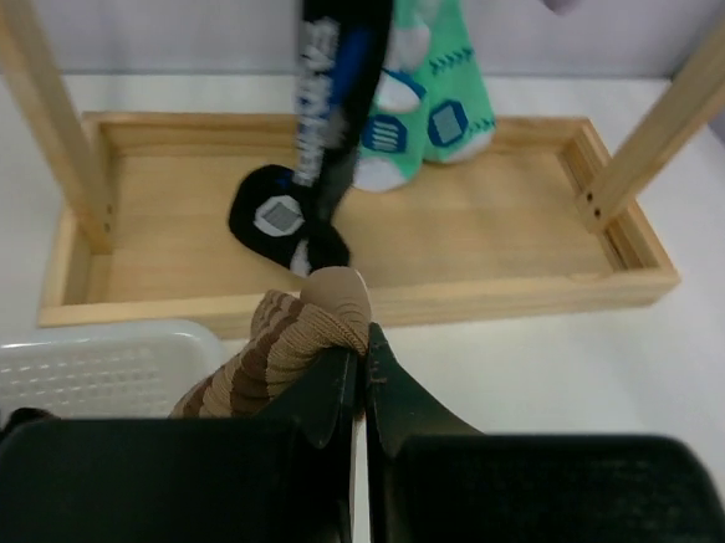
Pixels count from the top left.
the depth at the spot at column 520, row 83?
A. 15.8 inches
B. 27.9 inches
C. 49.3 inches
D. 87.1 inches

B

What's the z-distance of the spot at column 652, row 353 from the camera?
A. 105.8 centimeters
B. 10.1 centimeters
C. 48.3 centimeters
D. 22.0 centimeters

C

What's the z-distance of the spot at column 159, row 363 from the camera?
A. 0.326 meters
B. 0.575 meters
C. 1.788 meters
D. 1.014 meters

A

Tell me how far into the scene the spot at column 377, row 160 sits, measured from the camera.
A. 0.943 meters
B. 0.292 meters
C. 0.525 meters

C

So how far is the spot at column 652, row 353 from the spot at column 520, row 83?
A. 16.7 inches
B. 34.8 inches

A

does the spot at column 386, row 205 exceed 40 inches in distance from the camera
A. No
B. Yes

A

